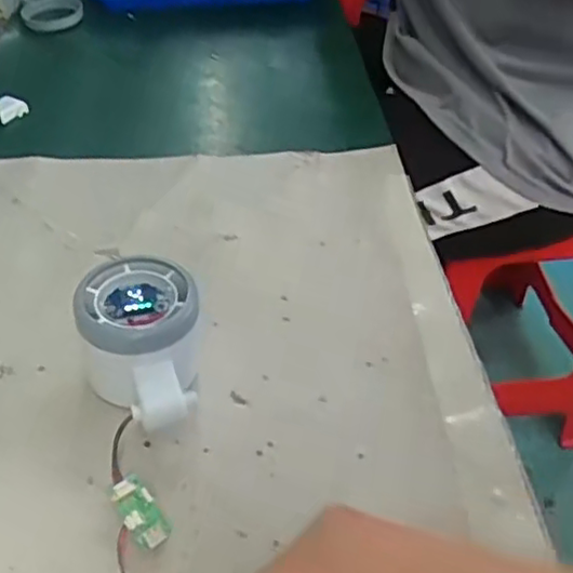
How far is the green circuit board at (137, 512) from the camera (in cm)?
29.0
